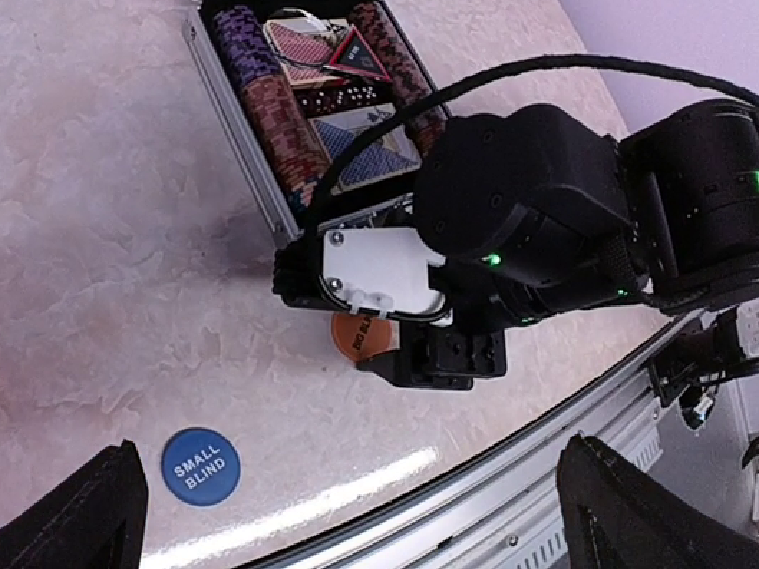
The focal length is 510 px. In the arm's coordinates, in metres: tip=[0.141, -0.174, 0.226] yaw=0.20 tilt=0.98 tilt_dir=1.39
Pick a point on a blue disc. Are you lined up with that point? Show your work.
Blue disc: at (201, 466)
Going straight down, the gripper lands at: (169, 448)
Gap right in the image ≈ 0.020 m
Gap up in the image ≈ -0.011 m
Image right, in the arm's axes = (cos(yaw), sin(yaw)) = (cos(0.20), sin(0.20)) = (0.980, 0.199)
Image up, in the arm's axes = (-sin(yaw), cos(yaw)) = (-0.199, 0.980)
Move = gap right × image right + gap up × image up = 0.020 × (0.980, 0.199) + (-0.011) × (-0.199, 0.980) = (0.022, -0.007) m
Goal = tip + move = (0.141, -0.174) + (0.022, -0.007) = (0.163, -0.181) m
Distance to move = √(0.022² + (-0.007)²) = 0.023 m
Lined up (within 0.02 m)? 0.023 ≥ 0.02, so no
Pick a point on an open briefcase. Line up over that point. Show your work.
Open briefcase: at (244, 155)
Going straight down, the gripper lands at: (169, 448)
Gap right in the image ≈ 0.035 m
Gap up in the image ≈ 0.204 m
Image right, in the arm's axes = (cos(yaw), sin(yaw)) = (cos(0.20), sin(0.20)) = (0.980, 0.199)
Image up, in the arm's axes = (-sin(yaw), cos(yaw)) = (-0.199, 0.980)
Move = gap right × image right + gap up × image up = 0.035 × (0.980, 0.199) + 0.204 × (-0.199, 0.980) = (-0.006, 0.207) m
Goal = tip + move = (0.141, -0.174) + (-0.006, 0.207) = (0.135, 0.033) m
Distance to move = √((-0.006)² + 0.207²) = 0.207 m
Lined up before the move (within 0.02 m)? 0.207 ≥ 0.02, so no
